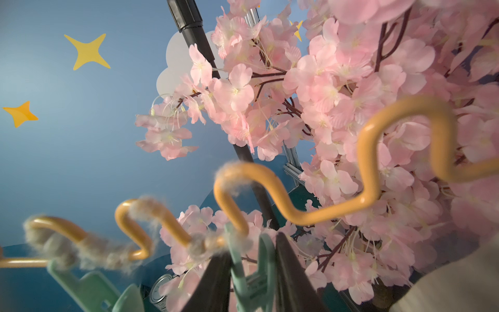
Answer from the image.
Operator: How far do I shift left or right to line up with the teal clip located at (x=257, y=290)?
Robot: Roughly 0.3 cm right.
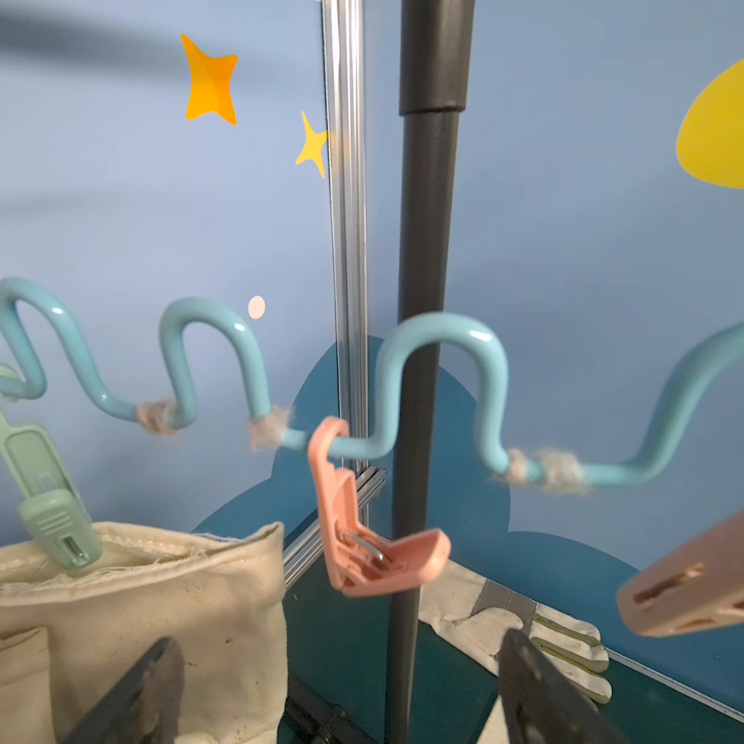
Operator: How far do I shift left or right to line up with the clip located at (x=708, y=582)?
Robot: Roughly 8.2 cm right.
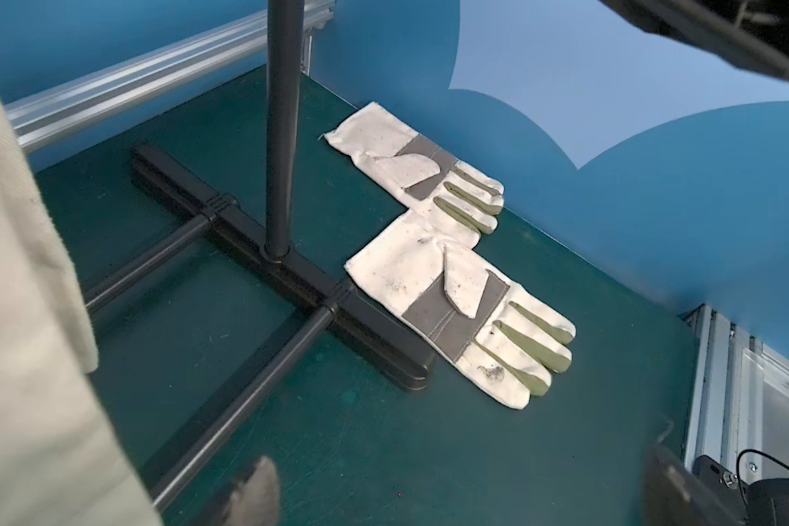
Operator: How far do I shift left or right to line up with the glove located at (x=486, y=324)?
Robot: Roughly 3.3 cm right.
